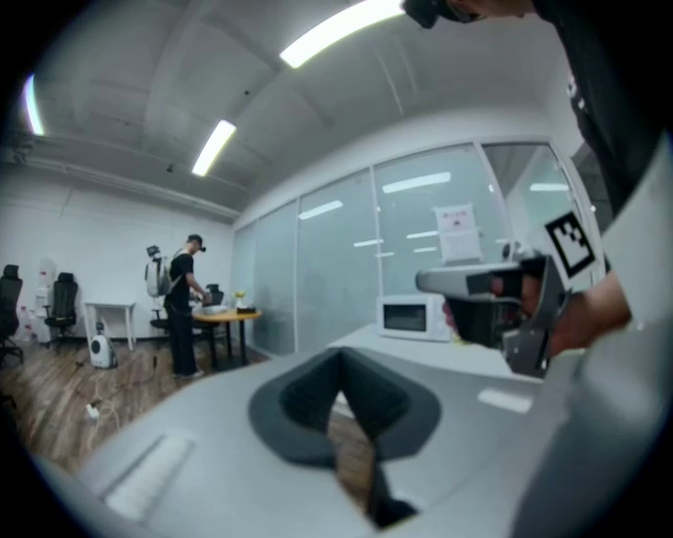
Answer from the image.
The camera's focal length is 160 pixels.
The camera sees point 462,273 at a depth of 4.8 inches.
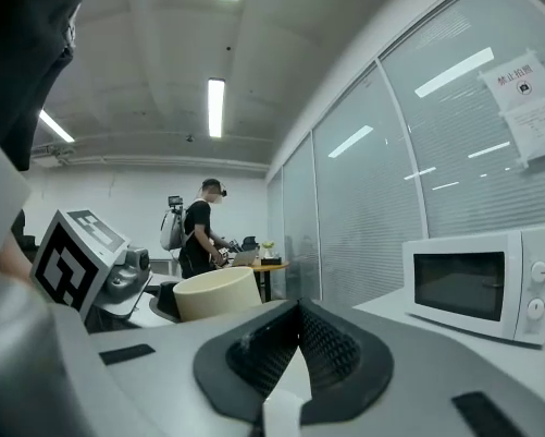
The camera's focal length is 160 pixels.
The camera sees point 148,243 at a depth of 119.4 inches.
